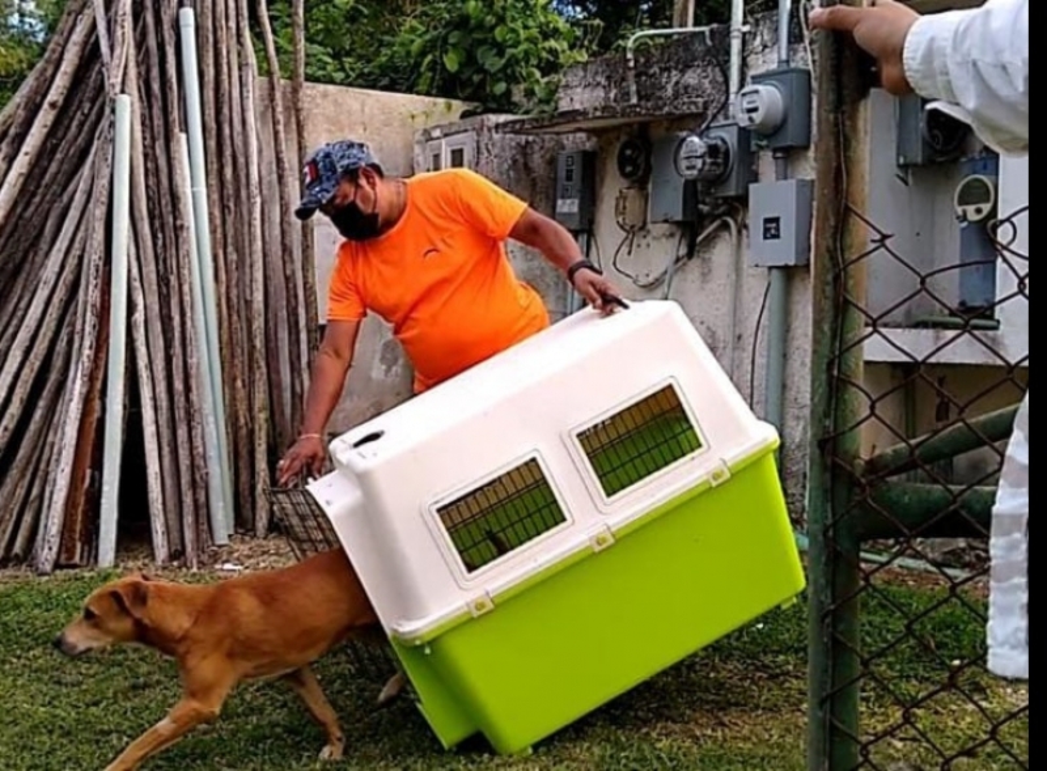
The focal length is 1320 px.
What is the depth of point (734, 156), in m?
5.500
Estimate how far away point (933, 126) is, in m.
4.973
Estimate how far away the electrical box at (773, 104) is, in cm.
514.1
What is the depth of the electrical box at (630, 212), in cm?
617.2
